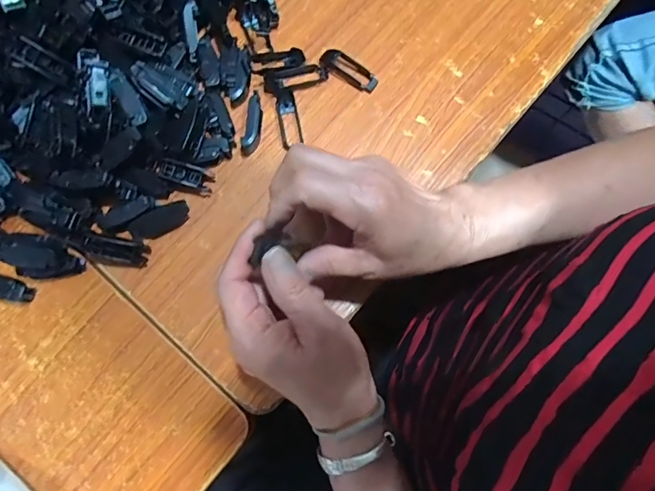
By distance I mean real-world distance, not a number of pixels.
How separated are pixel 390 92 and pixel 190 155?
183mm

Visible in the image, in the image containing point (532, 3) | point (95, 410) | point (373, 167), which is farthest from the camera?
point (532, 3)

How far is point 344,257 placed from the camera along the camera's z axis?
0.28 m

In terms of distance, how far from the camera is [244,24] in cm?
38.8

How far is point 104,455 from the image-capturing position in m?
0.32

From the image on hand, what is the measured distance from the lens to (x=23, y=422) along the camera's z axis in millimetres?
328

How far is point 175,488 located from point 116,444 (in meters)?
0.06

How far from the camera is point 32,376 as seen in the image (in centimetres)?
33.4

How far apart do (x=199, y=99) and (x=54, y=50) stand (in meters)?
0.11

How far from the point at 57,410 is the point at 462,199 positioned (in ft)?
1.14

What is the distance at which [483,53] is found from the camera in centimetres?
37.4

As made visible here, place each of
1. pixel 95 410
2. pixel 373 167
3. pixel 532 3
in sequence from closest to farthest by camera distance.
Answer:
1. pixel 373 167
2. pixel 95 410
3. pixel 532 3

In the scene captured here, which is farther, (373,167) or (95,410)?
(95,410)

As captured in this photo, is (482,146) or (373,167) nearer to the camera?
(373,167)

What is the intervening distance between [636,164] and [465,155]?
120 millimetres

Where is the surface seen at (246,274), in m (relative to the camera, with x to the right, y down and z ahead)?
(-0.050, 0.018, 0.258)

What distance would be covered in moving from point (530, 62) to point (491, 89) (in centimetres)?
4.5

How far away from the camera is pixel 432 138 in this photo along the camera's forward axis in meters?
0.36

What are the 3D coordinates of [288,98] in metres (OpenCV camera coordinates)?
(-0.035, -0.130, 0.368)

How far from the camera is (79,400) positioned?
1.078ft

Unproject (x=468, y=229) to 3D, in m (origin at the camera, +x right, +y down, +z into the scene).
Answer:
(0.094, -0.011, 0.277)

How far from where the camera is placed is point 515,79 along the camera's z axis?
369 millimetres
